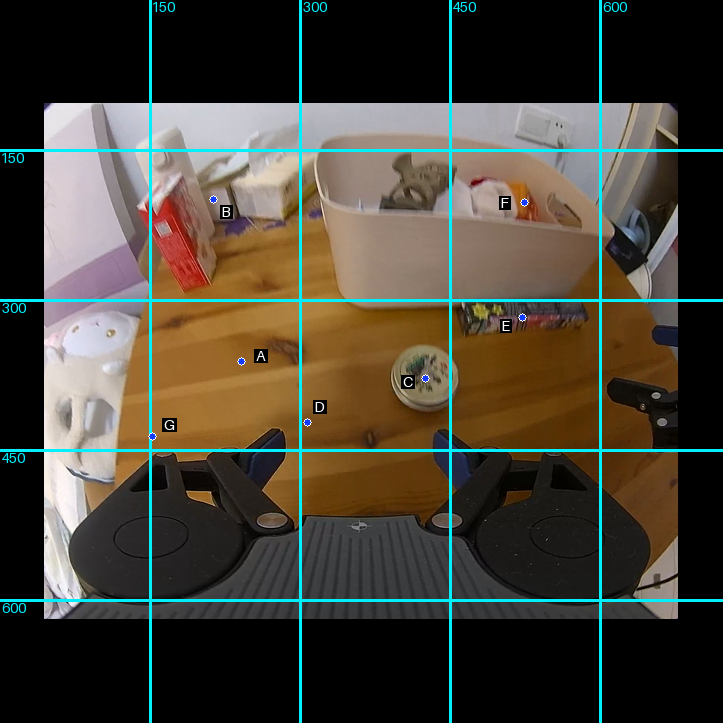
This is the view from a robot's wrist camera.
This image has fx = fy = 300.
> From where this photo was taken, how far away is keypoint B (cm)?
About 34.1 cm.
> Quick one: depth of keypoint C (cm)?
About 23.2 cm.
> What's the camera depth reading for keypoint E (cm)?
About 25.8 cm.
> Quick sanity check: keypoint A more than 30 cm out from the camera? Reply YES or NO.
NO.
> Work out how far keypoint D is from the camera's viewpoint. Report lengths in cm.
About 22.3 cm.
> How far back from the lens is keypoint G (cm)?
About 20.8 cm.
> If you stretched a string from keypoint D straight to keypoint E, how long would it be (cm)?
About 22.3 cm.
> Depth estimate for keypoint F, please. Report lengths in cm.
About 29.1 cm.
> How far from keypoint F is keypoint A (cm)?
About 37.3 cm.
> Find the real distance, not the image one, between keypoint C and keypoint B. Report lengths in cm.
About 37.9 cm.
